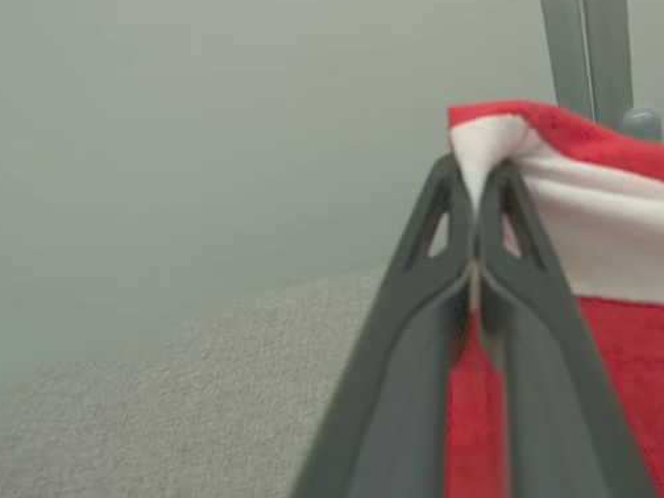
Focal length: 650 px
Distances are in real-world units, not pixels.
Kindly provide the distance between the point at x=245, y=170 and the point at x=337, y=224.
about 10.5 cm
Who's farther from the camera here, the point at x=245, y=170 or the point at x=315, y=42?
the point at x=245, y=170
Along the viewing direction, how far away is the point at x=218, y=452?
about 26.8 cm
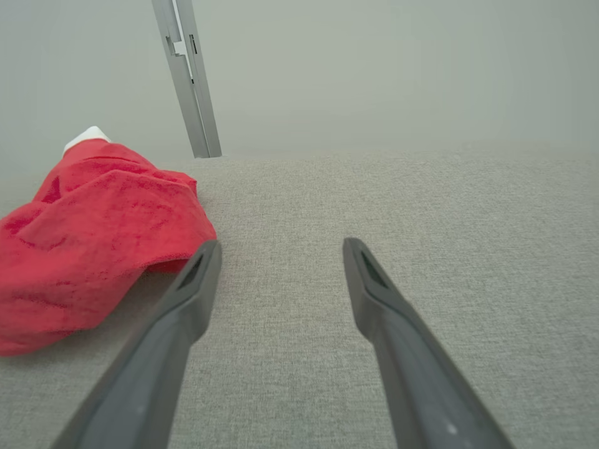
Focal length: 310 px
Kindly provide the distance between the point at x=85, y=93 and the point at x=306, y=32.
about 51.3 cm
Who's farther from the camera here, the point at x=140, y=298 or the point at x=307, y=96?
the point at x=307, y=96
Along the viewing direction, how far away is the point at x=82, y=224?
about 15.6 cm
